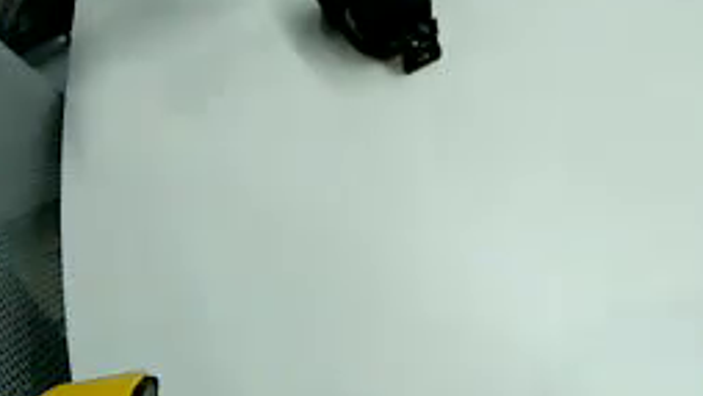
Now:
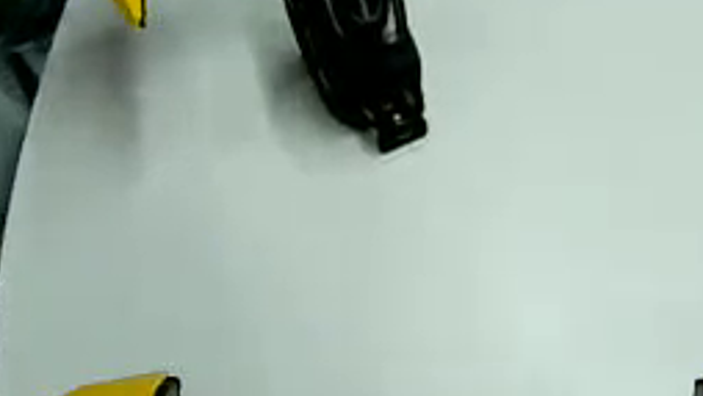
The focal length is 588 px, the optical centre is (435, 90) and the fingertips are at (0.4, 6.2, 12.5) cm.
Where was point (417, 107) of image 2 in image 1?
[432, 34]
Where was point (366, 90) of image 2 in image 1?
[387, 25]
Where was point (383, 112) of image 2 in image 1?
[404, 40]
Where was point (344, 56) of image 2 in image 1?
out of view
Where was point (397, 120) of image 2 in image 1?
[416, 45]
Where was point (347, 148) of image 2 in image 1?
[373, 76]
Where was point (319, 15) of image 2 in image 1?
out of view
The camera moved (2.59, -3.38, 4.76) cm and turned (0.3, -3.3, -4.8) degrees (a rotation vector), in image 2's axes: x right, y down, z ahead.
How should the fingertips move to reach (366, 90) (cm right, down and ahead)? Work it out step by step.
Match in image 1: (387, 25)
Lens distortion: small
With the camera's turn undone = (387, 25) rotated by (-0.3, 3.3, 4.8) degrees = (426, 26)
Parallax in y = 26 − 90 = -64 px
Pixels from centre = 26 − 90 = -64 px
Depth = (focal length × move down − pixels from centre × move ahead) ÷ parallax = (588 × (-3.38) − (-64) × 4.76) ÷ (-64) = (-1987.44 − (-304.64)) ÷ (-64) = -1682.8 ÷ (-64) = 26.3 cm
Right of the camera = (x − centre x) × depth ÷ focal length = (366 − 435) × 26.3 ÷ 588 = -3.1 cm
Down from the camera = (y − centre y) × depth ÷ focal length = (90 − 90) × 26.3 ÷ 588 = 0.0 cm
From the fingertips = (right, down, depth) − fingertips = (-3.1, 0.0, 26.3) − (0.4, 6.2, 12.5) = (-3.5, -6.2, 13.8) cm
Is that point where the fingertips would close? no
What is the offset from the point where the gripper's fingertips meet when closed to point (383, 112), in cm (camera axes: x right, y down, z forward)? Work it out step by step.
Match in image 1: (404, 40)
Lens distortion: small
With the camera's turn undone = (404, 40) rotated by (-0.3, 3.3, 4.8) degrees = (442, 42)
Parallax in y = 42 − 112 = -70 px
Pixels from centre = 42 − 90 = -48 px
Depth = (focal length × move down − pixels from centre × move ahead) ÷ parallax = (588 × (-3.38) − (-48) × 4.76) ÷ (-70) = (-1987.44 − (-228.48)) ÷ (-70) = -1758.96 ÷ (-70) = 25.1 cm
Right of the camera = (x − centre x) × depth ÷ focal length = (383 − 435) × 25.1 ÷ 588 = -2.2 cm
Down from the camera = (y − centre y) × depth ÷ focal length = (112 − 90) × 25.1 ÷ 588 = 0.9 cm
From the fingertips = (right, down, depth) − fingertips = (-2.2, 0.9, 25.1) − (0.4, 6.2, 12.5) = (-2.6, -5.3, 12.6) cm
Is that point where the fingertips would close? no
